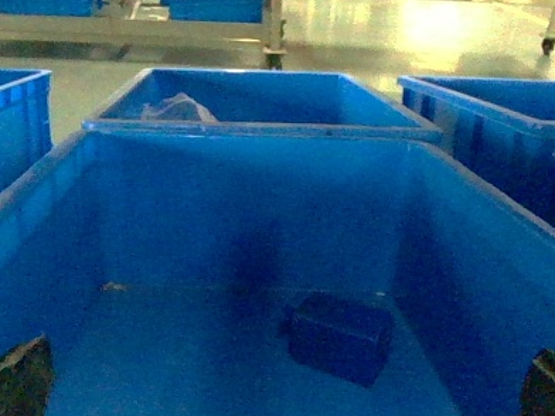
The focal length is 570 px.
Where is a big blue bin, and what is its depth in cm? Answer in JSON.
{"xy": [341, 111], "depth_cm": 93.8}
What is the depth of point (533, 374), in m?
0.097
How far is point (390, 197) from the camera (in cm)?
53.1
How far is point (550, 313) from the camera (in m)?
0.299
